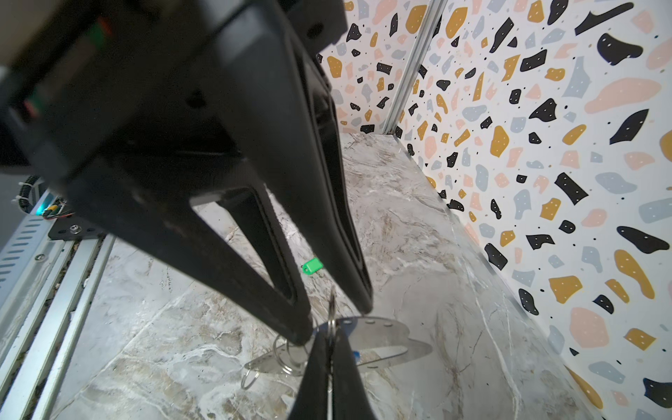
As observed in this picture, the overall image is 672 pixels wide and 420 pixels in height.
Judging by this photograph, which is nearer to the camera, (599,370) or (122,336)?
(122,336)

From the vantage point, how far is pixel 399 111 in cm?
82.3

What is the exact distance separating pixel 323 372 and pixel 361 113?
0.838 metres

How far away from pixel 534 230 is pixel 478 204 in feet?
0.413

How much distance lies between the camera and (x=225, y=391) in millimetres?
294

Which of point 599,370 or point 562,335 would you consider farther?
point 562,335

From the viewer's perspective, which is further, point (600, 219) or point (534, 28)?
point (534, 28)

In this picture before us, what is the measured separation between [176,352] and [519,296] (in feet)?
2.076

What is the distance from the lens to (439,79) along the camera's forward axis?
0.667 meters

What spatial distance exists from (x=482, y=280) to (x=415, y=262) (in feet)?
0.486

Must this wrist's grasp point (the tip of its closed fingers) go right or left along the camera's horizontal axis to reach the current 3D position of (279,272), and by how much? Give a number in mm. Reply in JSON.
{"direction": "left", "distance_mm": 21}

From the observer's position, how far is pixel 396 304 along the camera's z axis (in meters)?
0.418

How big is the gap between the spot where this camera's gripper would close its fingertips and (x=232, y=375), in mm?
291

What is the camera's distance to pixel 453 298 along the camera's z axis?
1.475 feet

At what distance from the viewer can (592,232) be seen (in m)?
0.391

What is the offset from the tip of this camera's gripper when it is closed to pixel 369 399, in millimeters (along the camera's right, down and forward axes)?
(55, 194, 226)

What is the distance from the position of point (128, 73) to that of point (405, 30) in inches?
31.97

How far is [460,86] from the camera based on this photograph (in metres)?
0.606

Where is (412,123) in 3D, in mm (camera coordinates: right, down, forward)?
(272, -259, 776)

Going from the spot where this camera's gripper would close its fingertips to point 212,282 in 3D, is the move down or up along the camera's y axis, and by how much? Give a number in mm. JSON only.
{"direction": "up", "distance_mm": 29}

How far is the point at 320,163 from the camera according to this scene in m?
0.060

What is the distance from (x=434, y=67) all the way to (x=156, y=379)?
2.837 feet

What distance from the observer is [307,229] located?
0.066 m

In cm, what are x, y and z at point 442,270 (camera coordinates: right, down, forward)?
(23.3, 12.3, 48.8)

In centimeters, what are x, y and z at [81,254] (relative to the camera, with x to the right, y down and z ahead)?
(-38.7, 6.8, 36.6)

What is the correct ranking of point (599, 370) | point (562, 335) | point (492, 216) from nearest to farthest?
point (599, 370), point (562, 335), point (492, 216)

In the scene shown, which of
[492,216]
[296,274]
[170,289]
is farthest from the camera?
[492,216]
